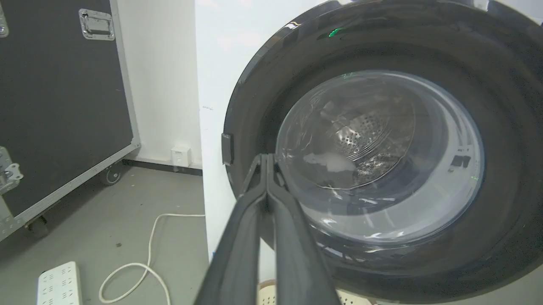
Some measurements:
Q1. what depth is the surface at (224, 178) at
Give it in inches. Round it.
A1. About 18 inches

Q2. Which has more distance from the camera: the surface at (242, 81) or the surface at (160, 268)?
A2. The surface at (160, 268)

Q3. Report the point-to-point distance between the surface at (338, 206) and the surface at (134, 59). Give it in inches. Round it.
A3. About 41 inches

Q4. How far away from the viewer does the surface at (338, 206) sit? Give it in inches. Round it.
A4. About 18 inches

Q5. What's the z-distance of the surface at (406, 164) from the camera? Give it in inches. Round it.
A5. About 16 inches

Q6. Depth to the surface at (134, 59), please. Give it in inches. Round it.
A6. About 37 inches

